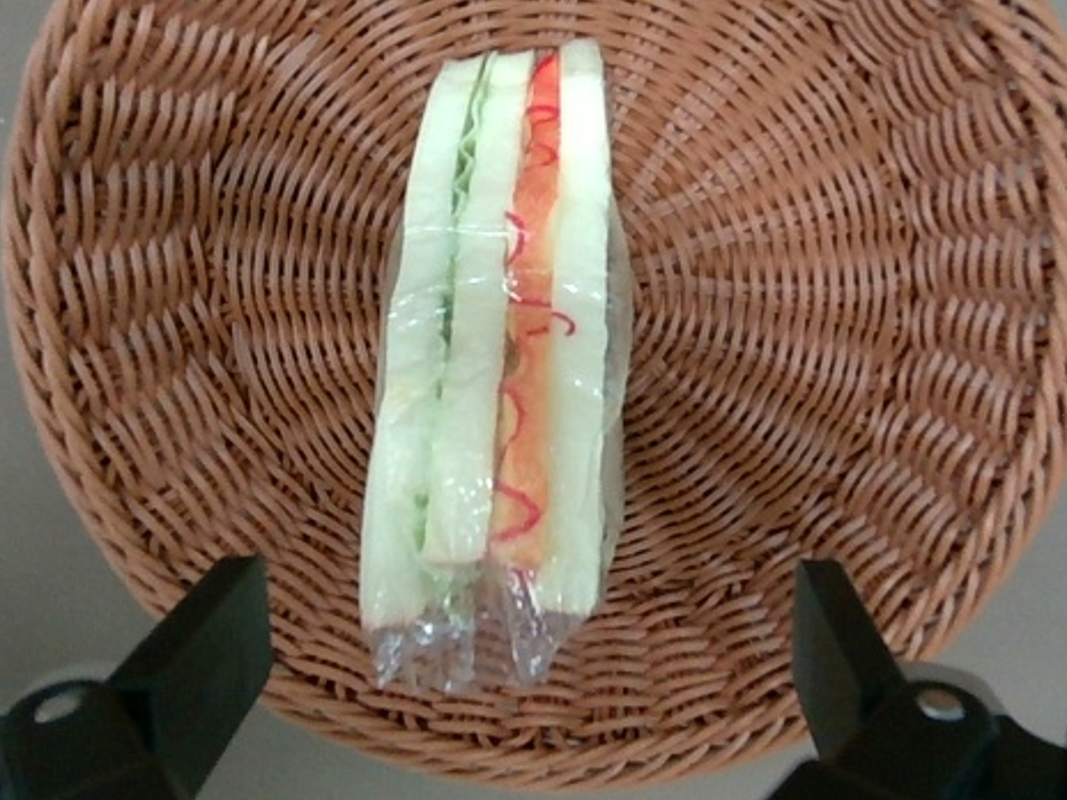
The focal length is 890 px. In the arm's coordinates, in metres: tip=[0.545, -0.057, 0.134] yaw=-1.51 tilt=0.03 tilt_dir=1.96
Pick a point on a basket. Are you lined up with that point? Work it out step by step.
Basket: at (897, 302)
Spot straight below the gripper: (543, 543)
Error right in the image: about 0.102 m
Error up in the image: about 0.026 m
Image right, in the arm's axes = (cos(yaw), sin(yaw)) = (cos(-1.51), sin(-1.51)) = (0.061, -0.998)
Image up, in the arm's axes = (-sin(yaw), cos(yaw)) = (0.998, 0.061)
Move = error right * image right + error up * image up = 0.102 * (0.061, -0.998) + 0.026 * (0.998, 0.061) = (0.032, -0.100) m
Target = tip + move = (0.545, -0.057) + (0.032, -0.100) = (0.577, -0.157) m
Length of the move = sqrt(0.032^2 + (-0.100)^2) = 0.105 m
Lined up (within 0.02 m)? 0.105 >= 0.02, so no
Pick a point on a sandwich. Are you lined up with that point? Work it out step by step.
Sandwich: at (504, 389)
Spot straight below the gripper: (543, 543)
Error right in the image: about -0.009 m
Error up in the image: about 0.026 m
Image right, in the arm's axes = (cos(yaw), sin(yaw)) = (cos(-1.51), sin(-1.51)) = (0.061, -0.998)
Image up, in the arm's axes = (-sin(yaw), cos(yaw)) = (0.998, 0.061)
Move = error right * image right + error up * image up = -0.009 * (0.061, -0.998) + 0.026 * (0.998, 0.061) = (0.025, 0.011) m
Target = tip + move = (0.545, -0.057) + (0.025, 0.011) = (0.570, -0.046) m
Length of the move = sqrt(0.025^2 + 0.011^2) = 0.027 m
Lined up (within 0.02 m)? 0.027 >= 0.02, so no
